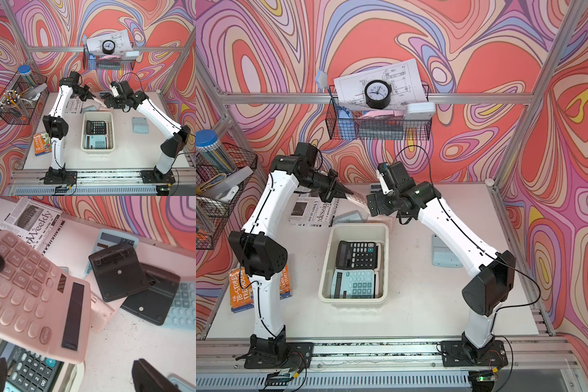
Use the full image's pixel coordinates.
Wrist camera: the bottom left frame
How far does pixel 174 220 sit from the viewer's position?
16.27 inches

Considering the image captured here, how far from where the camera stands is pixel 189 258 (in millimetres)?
451

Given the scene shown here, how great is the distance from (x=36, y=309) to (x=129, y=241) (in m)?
0.357

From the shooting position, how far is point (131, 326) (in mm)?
377

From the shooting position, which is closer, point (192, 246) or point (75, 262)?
point (75, 262)

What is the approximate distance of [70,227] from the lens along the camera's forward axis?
0.457 m

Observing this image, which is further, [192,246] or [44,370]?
[192,246]

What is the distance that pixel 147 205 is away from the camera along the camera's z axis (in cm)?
39.5

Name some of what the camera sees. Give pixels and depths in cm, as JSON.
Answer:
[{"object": "pink calculator", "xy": [16, 297], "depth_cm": 12.0}]

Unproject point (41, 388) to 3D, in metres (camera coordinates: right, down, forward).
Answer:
(-0.124, 0.195, 0.271)

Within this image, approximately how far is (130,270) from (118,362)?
0.720ft

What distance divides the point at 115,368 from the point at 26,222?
1.619 ft

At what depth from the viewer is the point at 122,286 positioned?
1.164 feet

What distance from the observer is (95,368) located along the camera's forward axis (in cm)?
33.8

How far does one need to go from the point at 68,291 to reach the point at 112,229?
1.236 feet

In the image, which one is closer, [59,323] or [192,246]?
[59,323]

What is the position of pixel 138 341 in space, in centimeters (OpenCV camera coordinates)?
(9.9, 11.5, 36.7)

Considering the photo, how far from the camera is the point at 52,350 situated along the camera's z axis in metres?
0.131
